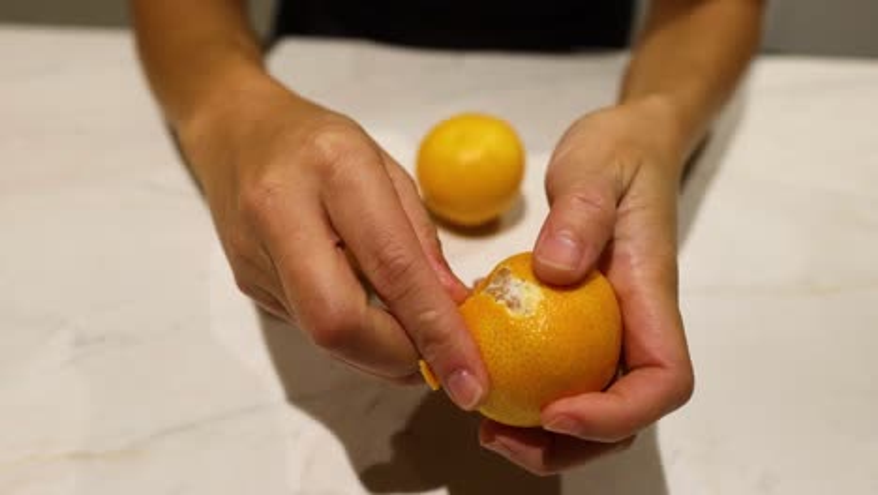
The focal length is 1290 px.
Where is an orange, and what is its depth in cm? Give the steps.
Location: (541, 340)
Endpoints: (428, 381), (618, 310)
Apparent size = √((618 - 428)² + (381 - 310)²) = 203 px
Actual size ≈ 7.2 cm
Depth = focal length × actual size / apparent size = 1290 × 7.2 / 203 = 45.8 cm
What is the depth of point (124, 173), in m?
0.662
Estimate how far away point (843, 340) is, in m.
0.585
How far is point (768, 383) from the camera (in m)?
0.563
